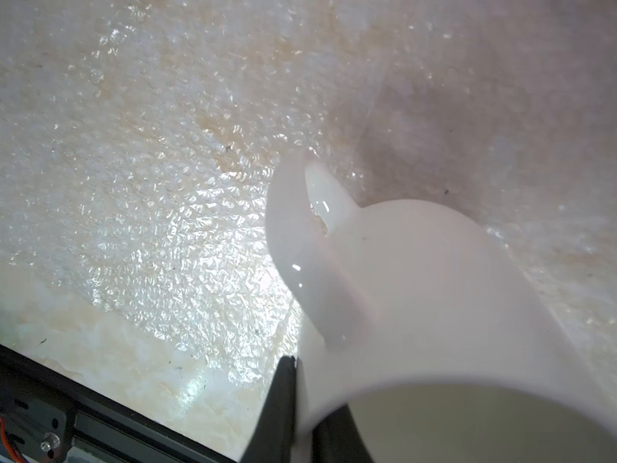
> What's the camera's distance to the spot at <7, 254>, in cm? Number only.
21.0
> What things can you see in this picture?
A curved white plastic piece, shiny clear textured plastic sheeting, a black rail and an orange wire
> how far apart the spot at <368, 189> and the bubble wrap seen at <145, 201>
Report lengths in cm. Number only.
15.4
> Does the bubble wrap seen at <145, 201> sit beyond the 10cm mark from the camera? Yes or no?
yes
> How much farther than the spot at <210, 105> is the spot at <22, 207> from the camera, in cm? Number only.
3.6
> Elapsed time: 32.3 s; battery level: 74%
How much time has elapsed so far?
32.3 s
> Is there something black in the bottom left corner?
Yes, there is a black rail in the bottom left corner.
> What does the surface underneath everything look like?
It is a pale cream surface with tan, marble-like mottling.
